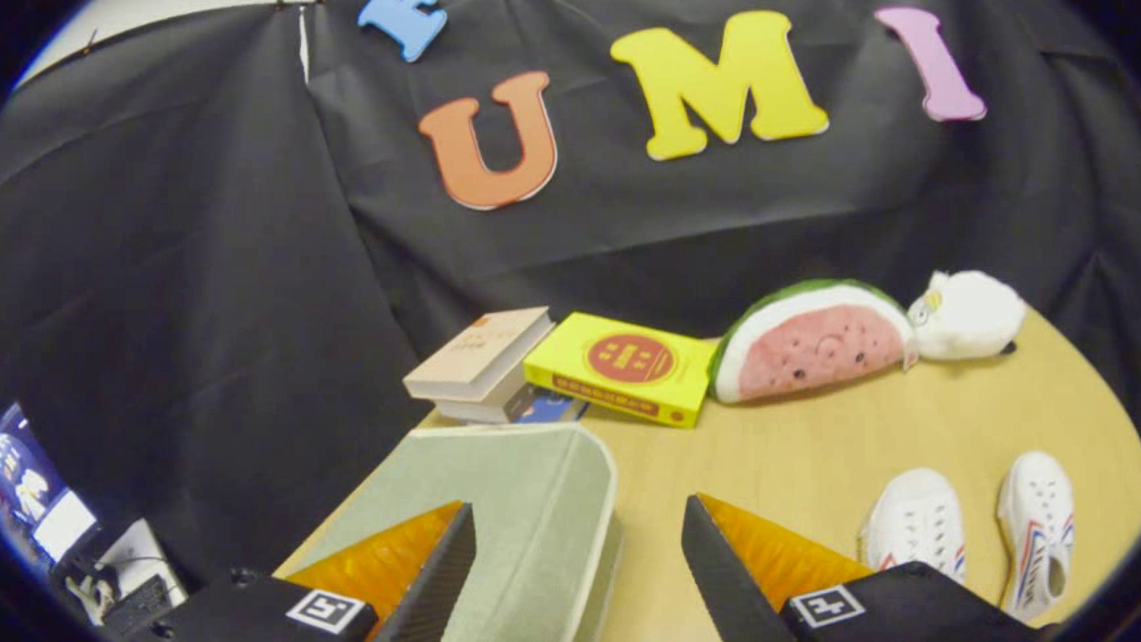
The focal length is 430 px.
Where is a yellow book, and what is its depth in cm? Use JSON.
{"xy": [618, 363], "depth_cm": 59.7}
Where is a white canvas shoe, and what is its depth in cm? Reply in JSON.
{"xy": [906, 539], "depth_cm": 21.9}
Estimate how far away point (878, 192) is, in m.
0.596
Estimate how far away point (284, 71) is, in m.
0.730
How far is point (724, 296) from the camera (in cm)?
78.6
